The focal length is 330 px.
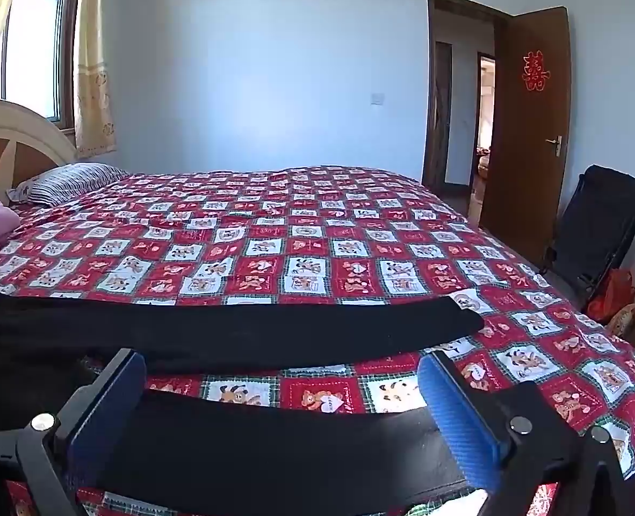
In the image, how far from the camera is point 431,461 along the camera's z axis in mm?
248

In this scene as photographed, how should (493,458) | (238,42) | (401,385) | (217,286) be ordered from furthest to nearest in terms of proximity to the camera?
(238,42) > (217,286) > (401,385) > (493,458)

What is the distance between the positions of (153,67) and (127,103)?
361 mm

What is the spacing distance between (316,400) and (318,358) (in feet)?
0.228

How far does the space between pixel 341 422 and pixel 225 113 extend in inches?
95.38

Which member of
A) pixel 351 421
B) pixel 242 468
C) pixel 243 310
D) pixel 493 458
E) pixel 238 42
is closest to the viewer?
pixel 493 458

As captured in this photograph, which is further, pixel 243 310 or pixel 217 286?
pixel 217 286

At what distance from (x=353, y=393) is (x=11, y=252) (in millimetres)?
939

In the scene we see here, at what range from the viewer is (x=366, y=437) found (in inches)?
11.44

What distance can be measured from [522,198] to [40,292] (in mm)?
3002

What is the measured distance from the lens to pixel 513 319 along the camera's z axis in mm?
483

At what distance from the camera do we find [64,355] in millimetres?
333

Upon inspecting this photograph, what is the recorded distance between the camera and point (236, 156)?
2.403 meters

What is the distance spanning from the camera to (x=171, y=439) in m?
0.278

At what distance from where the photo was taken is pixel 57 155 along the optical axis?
4.407 ft

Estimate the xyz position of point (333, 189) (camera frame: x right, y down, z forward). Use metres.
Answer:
(0.067, -0.276, 1.315)

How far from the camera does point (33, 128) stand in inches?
42.99

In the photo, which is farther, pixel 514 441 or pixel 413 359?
pixel 413 359

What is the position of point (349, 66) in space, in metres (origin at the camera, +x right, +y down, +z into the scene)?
(0.277, -1.436, 2.193)

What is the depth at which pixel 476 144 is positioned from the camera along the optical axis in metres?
4.075

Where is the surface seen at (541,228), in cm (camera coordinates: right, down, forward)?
(176.7, -22.3, 214.0)

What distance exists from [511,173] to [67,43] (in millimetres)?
3503

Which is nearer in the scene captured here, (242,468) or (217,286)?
(242,468)
